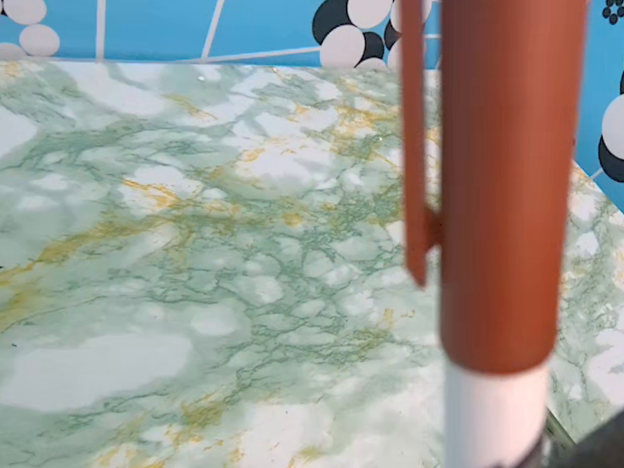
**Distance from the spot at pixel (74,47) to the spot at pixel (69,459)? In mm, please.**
336

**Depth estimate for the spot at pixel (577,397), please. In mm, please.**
397

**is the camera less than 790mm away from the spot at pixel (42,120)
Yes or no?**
Yes.

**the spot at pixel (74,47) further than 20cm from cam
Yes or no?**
Yes.

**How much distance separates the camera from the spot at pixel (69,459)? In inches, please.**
11.7

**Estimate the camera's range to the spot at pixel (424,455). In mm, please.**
335

